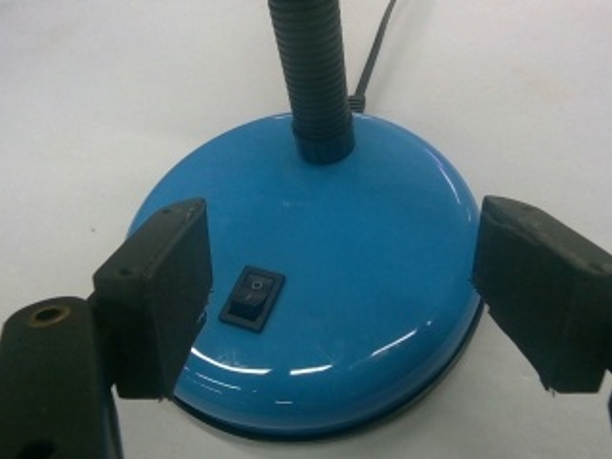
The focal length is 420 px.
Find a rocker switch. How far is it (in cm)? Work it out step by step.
Position in the image: (255, 295)
Edges: (239, 326), (267, 270)
Apparent span = √((267 − 239)² + (326 − 270)²) = 63 px
True span ≈ 2.1 cm
Depth = focal length × true span / apparent span = 420 × 2.1 / 63 = 14.0 cm
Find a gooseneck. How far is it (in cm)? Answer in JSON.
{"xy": [316, 79], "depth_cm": 14.3}
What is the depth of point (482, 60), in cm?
24.0
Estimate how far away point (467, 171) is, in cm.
19.0
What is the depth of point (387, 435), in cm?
12.9
